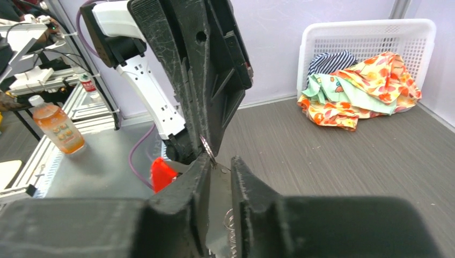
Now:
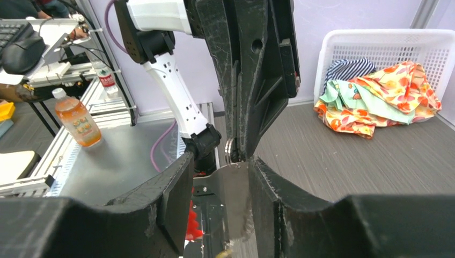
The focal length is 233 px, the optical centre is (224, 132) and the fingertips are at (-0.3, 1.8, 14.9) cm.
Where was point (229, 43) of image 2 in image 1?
[173, 41]
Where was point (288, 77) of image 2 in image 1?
[240, 67]
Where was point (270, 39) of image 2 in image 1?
[213, 31]
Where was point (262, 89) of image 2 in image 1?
[216, 82]
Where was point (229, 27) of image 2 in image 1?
[170, 24]
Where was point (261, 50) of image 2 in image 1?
[206, 41]
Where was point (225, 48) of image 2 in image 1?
[170, 46]
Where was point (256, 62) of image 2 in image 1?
[203, 54]
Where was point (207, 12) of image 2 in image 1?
[145, 13]
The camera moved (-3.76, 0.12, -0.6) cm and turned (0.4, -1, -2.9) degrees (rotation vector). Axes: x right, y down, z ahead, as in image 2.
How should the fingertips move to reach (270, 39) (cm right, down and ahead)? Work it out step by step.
In image 1: (213, 31)
Lens distortion: small
With the camera's turn undone = (213, 31) rotated by (-0.4, 1, 2.9) degrees = (222, 33)
Parallax in x = 222 − 270 = -48 px
Pixels from centre = 222 − 224 = -2 px
Depth = (focal length × move right − pixels from centre × move ahead) ÷ parallax = (233 × (-3.76) − (-2) × (-0.6)) ÷ (-48) = (-876.08 − 1.2) ÷ (-48) = -877.28 ÷ (-48) = 18.3 cm
Right of the camera = (x − centre x) × depth ÷ focal length = (270 − 224) × 18.3 ÷ 233 = 3.6 cm
Down from the camera = (y − centre y) × depth ÷ focal length = (39 − 132) × 18.3 ÷ 233 = -7.3 cm
From the fingertips = (right, down, depth) − fingertips = (3.6, -7.3, 18.3) − (-0.3, 1.8, 14.9) = (3.9, -9.1, 3.4) cm
Between the fingers? no
